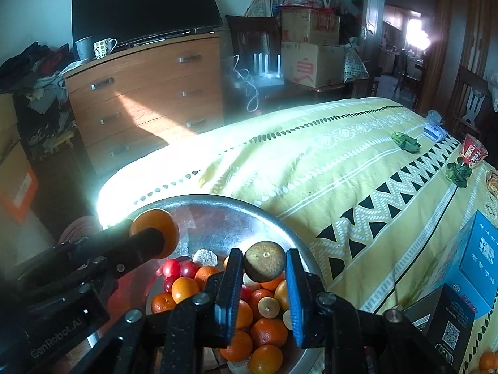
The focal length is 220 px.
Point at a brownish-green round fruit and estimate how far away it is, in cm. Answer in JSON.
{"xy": [264, 260], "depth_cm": 11.2}
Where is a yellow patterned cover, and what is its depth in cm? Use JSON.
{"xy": [336, 162], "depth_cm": 52.7}
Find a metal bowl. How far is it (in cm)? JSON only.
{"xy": [228, 212], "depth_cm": 32.0}
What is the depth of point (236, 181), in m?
0.455
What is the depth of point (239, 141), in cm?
54.3
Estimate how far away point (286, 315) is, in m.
0.232
